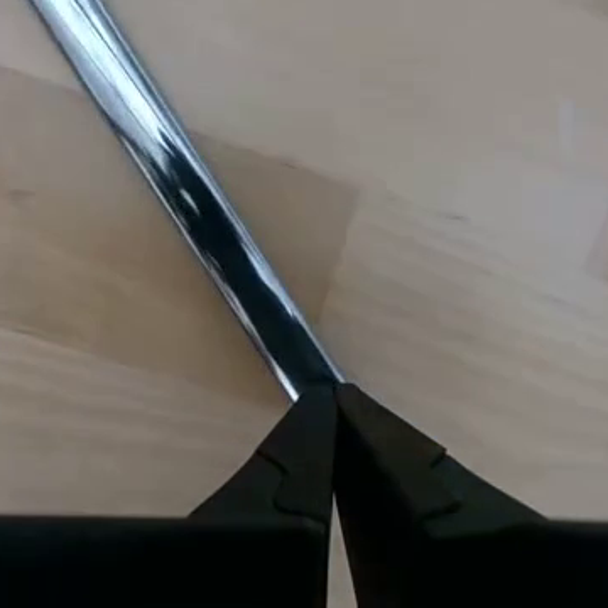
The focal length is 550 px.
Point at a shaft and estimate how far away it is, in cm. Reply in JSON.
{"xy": [119, 85], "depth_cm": 9.7}
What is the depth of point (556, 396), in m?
0.117
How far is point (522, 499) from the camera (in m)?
0.120
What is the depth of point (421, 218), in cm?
10.7
